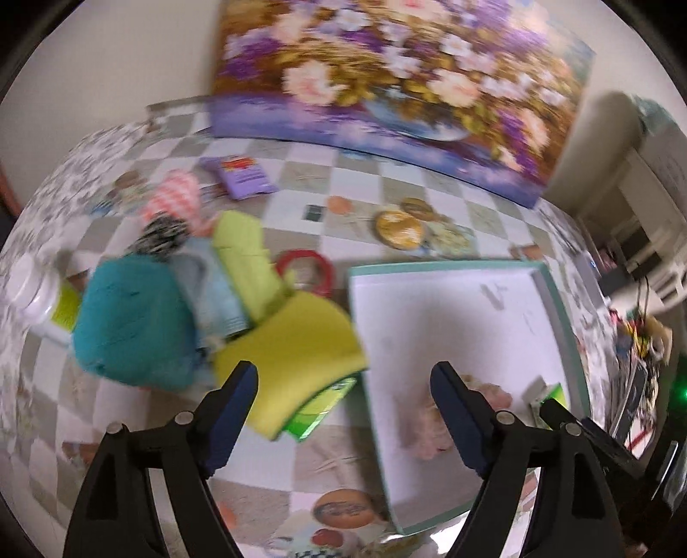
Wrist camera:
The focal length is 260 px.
**Question:** Tell me the distance from the camera to the lime cloth at (x=245, y=258).
[a] 20 cm
[b] 34 cm
**Answer:** [a]

**Question:** Depth reading at the teal cloth at (x=133, y=318)?
[a] 12 cm
[b] 7 cm
**Answer:** [a]

**Question:** Tell me how far into the scene the point at (x=511, y=427) sits, measured from the camera.
[a] 6 cm
[b] 54 cm
[c] 27 cm
[d] 13 cm
**Answer:** [a]

**Question:** Estimate, in the real 3D scene, the distance from the lime cloth at (x=245, y=258) to the point at (x=160, y=485).
[a] 11 cm
[b] 21 cm
**Answer:** [b]

**Question:** Not the pixel distance, the real one: how far is the yellow sponge at (x=296, y=348) from the teal cloth at (x=133, y=318)?
[a] 16 cm
[b] 11 cm
**Answer:** [b]

**Question:** Tell me how far into the scene the point at (x=403, y=495) sits, measured from the camera.
[a] 17 cm
[b] 25 cm
[c] 11 cm
**Answer:** [a]

